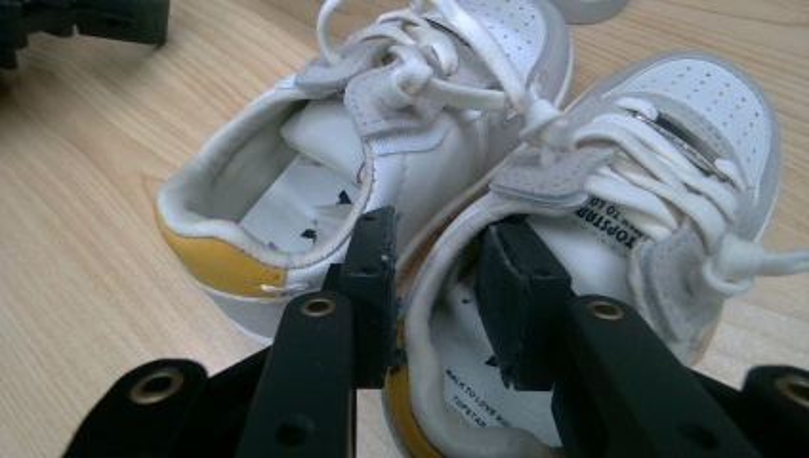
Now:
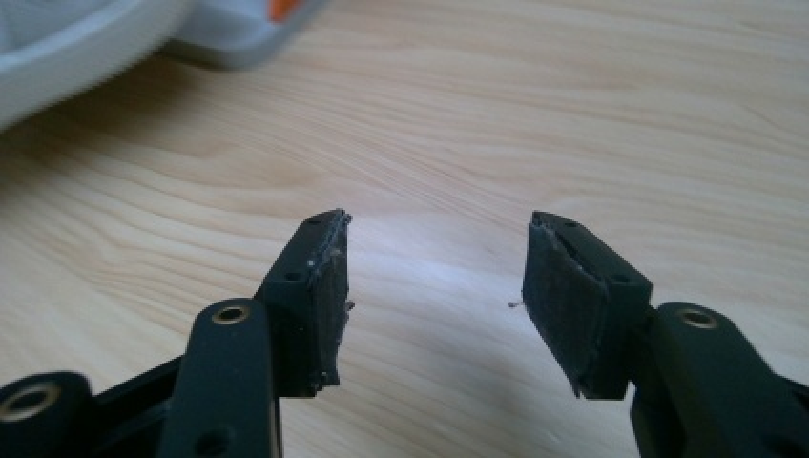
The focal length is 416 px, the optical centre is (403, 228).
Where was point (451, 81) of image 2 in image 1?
out of view
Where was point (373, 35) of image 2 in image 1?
[759, 0]
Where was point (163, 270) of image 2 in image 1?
hidden
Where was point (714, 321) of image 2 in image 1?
on the gripper
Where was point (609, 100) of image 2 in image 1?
out of view
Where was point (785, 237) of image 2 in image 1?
out of view
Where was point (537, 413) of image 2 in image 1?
out of view
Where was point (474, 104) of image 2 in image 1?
out of view
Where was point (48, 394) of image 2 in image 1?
on the gripper
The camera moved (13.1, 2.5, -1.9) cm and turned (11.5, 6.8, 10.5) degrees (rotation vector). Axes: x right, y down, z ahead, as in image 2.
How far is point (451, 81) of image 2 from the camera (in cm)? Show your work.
Match in image 1: out of view, so can't triangulate
Depth by eye ≈ 20.5 cm
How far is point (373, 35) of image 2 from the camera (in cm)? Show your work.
Match in image 1: (759, 0)
Lens distortion: small
With the camera's turn undone = (759, 0) rotated by (-11.5, -6.8, -10.5) degrees = (623, 66)
Shift in x = 623 - 373 = 250 px
Pixels from centre = 623 - 403 = 220 px
Depth = (focal length · move right - pixels from centre · move ahead) / shift = (416 · 13.1 - 220 · (-1.9)) / 250 = (5449.6 - (-418)) / 250 = 5867.6 / 250 = 23.5 cm
